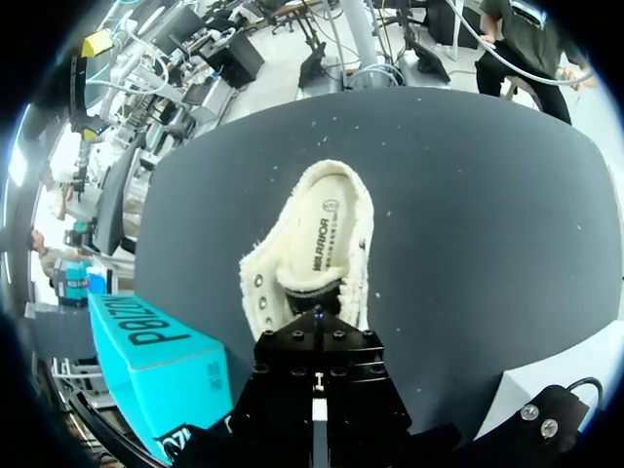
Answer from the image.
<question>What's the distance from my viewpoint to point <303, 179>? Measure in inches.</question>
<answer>Looks like 7.6 in.</answer>
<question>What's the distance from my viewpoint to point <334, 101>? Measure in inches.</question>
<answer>Looks like 10.0 in.</answer>
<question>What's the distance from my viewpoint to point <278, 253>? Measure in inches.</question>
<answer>Looks like 6.4 in.</answer>
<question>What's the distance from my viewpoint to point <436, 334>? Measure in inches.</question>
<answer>Looks like 6.6 in.</answer>
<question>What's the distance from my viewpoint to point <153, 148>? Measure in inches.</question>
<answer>Looks like 78.7 in.</answer>
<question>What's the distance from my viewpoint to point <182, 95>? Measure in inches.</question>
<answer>Looks like 50.6 in.</answer>
